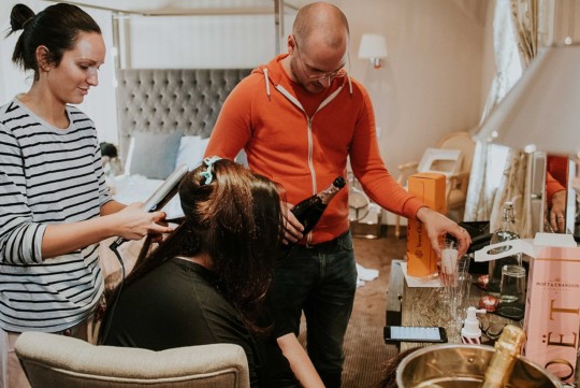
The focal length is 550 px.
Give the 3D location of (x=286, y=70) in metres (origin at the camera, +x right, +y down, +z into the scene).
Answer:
(-0.01, -0.39, 1.73)

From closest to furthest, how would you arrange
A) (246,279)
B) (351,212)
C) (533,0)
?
1. (246,279)
2. (533,0)
3. (351,212)

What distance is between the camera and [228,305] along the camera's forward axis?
45.0 inches

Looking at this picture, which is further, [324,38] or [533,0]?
[533,0]

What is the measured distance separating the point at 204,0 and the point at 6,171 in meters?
3.92

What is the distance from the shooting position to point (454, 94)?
466 cm

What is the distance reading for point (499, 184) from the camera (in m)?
3.46

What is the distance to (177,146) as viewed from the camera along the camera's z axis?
14.4 ft

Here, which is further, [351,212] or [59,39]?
[351,212]

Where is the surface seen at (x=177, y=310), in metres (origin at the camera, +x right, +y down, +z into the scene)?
(-0.22, 0.22, 1.09)

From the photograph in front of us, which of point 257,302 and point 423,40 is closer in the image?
point 257,302

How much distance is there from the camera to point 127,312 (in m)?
1.12

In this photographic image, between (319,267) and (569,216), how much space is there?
0.74 metres

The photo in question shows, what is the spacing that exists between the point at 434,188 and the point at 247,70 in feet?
11.3

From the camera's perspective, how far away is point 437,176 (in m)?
1.62

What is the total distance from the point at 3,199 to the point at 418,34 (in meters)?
4.00

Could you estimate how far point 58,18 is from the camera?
140 centimetres

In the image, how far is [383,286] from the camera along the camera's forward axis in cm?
361

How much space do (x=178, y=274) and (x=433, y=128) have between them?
399cm

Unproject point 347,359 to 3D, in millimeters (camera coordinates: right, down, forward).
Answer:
(277, 796, 2693)

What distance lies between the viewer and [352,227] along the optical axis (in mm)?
4716

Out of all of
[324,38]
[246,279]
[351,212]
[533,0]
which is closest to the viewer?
[246,279]

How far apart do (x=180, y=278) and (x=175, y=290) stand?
30mm
